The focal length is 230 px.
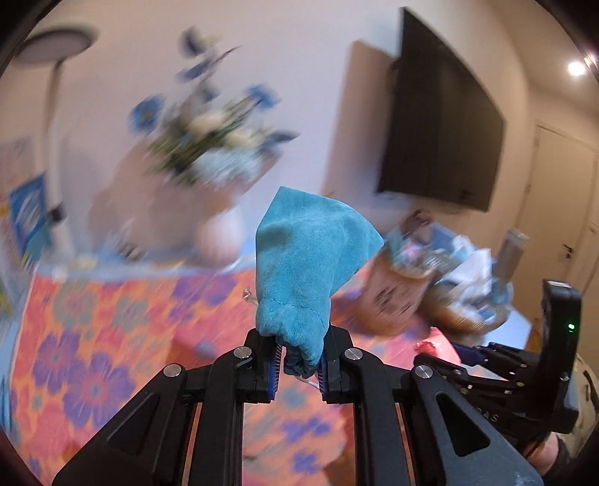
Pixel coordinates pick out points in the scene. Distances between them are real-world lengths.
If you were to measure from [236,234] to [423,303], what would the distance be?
0.361 m

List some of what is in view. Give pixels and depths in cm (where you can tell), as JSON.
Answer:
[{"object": "teal plush cloth", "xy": [303, 269], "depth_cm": 9.3}, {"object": "floor lamp", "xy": [56, 49]}, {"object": "dark TV", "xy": [442, 123], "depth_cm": 50.3}, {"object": "flowered tablecloth", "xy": [112, 337], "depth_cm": 22.3}]

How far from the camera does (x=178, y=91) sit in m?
0.308

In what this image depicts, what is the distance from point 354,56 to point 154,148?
1.633 feet

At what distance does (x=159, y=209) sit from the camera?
0.410 metres

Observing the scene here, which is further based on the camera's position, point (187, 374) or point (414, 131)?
point (414, 131)

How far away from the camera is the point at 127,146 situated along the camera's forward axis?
31.7cm

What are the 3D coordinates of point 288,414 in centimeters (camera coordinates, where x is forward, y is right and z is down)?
(20.0, -0.9, 17.5)

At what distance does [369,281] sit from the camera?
321 millimetres

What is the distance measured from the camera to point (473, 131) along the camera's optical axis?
588mm

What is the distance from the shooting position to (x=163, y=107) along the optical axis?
310 millimetres

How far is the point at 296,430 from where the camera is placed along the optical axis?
184 millimetres

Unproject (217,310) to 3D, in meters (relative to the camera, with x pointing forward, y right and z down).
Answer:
(0.321, -0.118, 0.090)

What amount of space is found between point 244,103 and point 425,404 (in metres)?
0.462

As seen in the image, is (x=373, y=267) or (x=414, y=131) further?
(x=414, y=131)

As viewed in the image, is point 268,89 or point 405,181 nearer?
point 268,89

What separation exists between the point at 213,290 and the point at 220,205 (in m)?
0.141

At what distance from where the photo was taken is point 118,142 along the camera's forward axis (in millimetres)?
303
